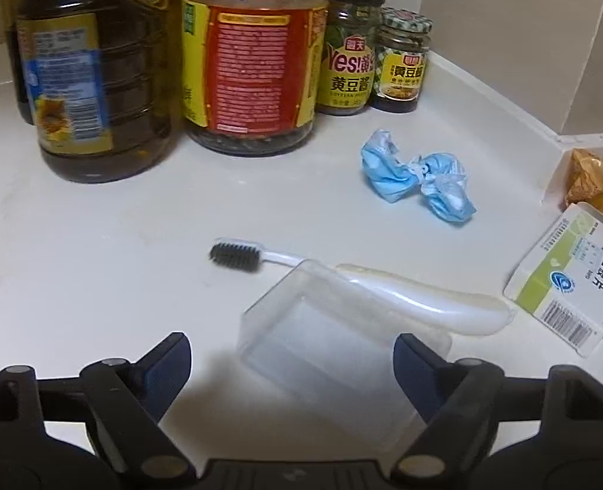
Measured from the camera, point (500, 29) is 13.8 in away.
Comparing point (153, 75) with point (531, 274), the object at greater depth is point (153, 75).
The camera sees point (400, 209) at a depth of 12.4 in.
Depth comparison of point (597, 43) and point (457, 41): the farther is point (457, 41).
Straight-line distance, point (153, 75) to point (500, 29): 12.3 in.
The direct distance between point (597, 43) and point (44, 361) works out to 17.1 in.
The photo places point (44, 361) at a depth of 7.5 in.
